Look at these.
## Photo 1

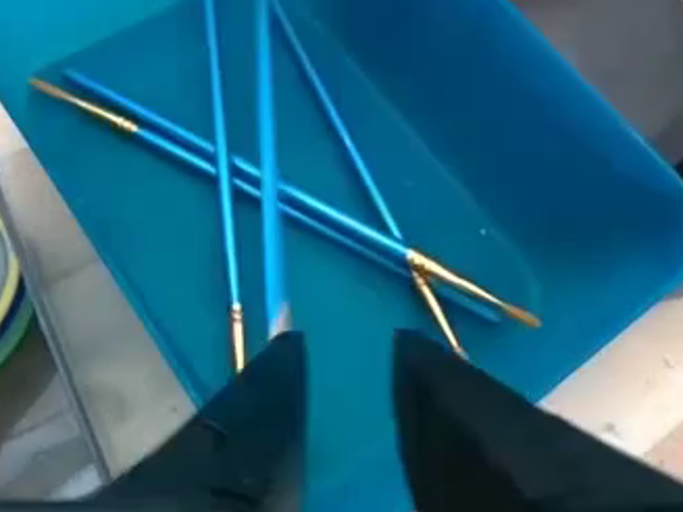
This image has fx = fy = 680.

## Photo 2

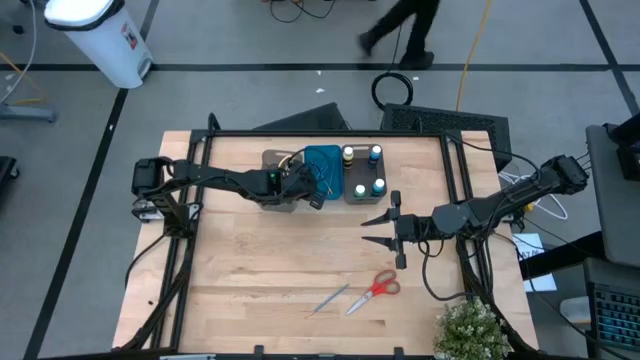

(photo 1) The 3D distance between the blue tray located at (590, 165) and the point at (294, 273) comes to 0.090m.
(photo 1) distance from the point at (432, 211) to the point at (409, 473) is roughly 0.138m
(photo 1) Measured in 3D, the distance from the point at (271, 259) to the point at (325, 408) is 0.048m.
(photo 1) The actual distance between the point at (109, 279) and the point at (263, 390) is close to 0.134m.
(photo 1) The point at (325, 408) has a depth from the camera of 0.200m.
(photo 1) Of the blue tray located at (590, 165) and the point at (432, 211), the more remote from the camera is the point at (432, 211).
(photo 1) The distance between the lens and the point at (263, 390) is 0.082m.
